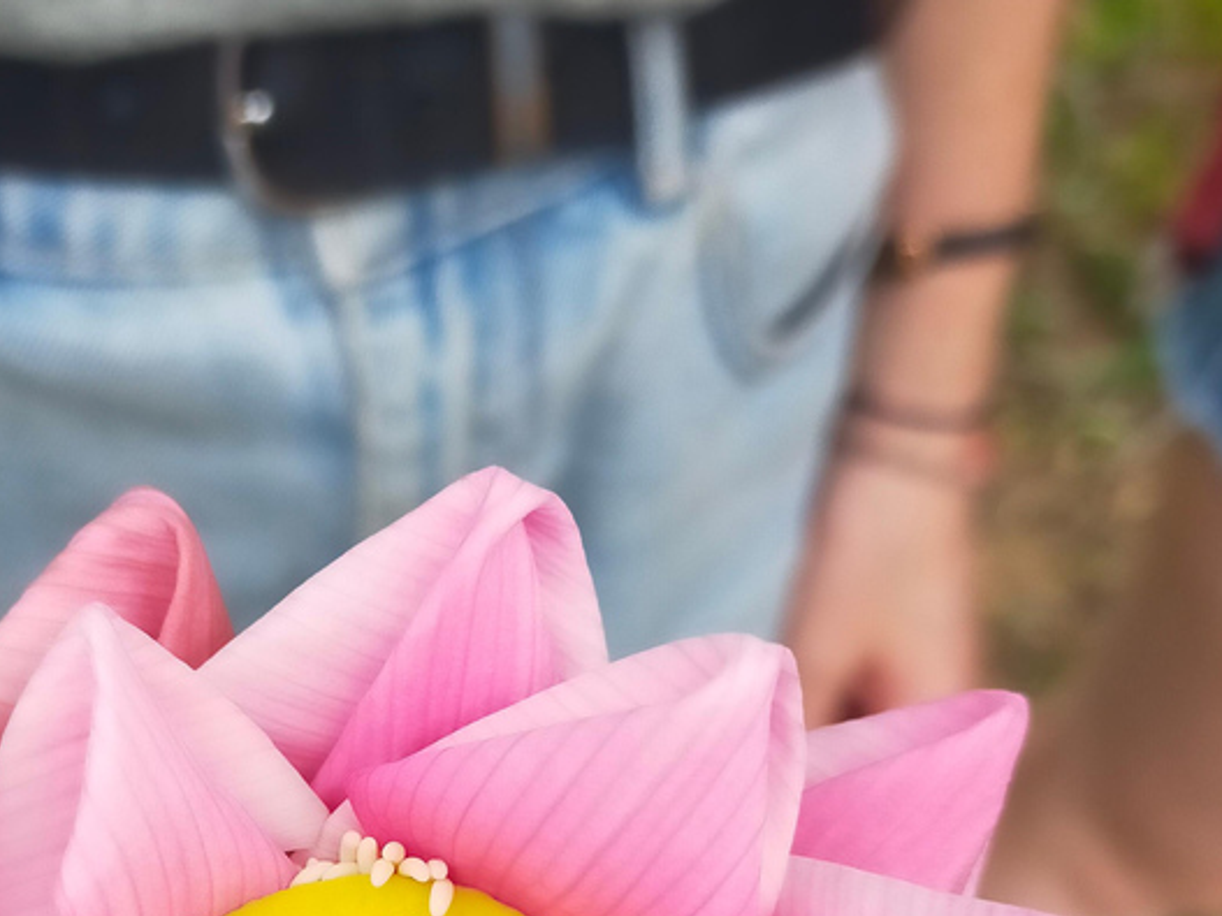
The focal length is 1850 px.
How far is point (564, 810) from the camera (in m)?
0.238
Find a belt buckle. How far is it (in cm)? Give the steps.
Position in the image: (244, 133)
Edges: (221, 42), (277, 212)
Apparent size = sqrt((277 - 221)^2 + (212 - 42)^2) = 179 px
Actual size: about 3.8 cm
Distance from the camera = focal length * actual size / apparent size = 1850 * 3.8 / 179 = 39.3 cm
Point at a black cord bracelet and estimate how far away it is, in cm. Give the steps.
Position in the image: (954, 246)
Edges: (875, 265), (1039, 228)
Apparent size = sqrt((1039 - 875)^2 + (265 - 228)^2) = 168 px
Actual size: about 5.1 cm
Distance from the camera = focal length * actual size / apparent size = 1850 * 5.1 / 168 = 56.2 cm
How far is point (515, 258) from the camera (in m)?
0.431
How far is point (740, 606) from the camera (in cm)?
56.3
